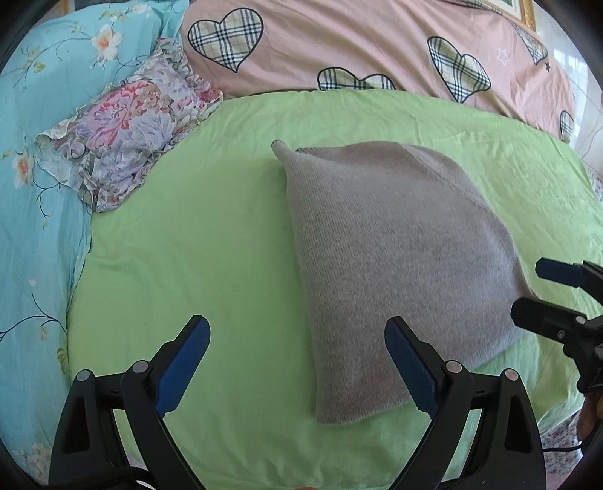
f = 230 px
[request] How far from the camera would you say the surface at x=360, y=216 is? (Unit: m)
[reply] 0.19 meters
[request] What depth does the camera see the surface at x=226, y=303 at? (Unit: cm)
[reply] 21 centimeters
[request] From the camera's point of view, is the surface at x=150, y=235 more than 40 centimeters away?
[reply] no
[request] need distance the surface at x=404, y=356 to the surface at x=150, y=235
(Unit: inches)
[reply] 13 inches
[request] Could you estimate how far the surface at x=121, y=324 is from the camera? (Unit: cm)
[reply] 20 centimeters
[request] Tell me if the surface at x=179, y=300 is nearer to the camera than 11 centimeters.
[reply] no
